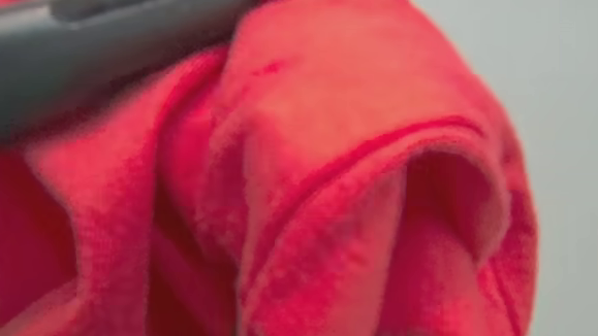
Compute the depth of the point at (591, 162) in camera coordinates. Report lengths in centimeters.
It's 50.8 centimeters away.
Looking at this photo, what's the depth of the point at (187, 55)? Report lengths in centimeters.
Somewhere near 9.8 centimeters.
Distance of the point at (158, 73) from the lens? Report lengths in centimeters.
9.5 centimeters from the camera.
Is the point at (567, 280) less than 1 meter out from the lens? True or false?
True
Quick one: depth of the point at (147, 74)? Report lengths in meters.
0.095 meters or so.
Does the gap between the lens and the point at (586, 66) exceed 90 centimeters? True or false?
False
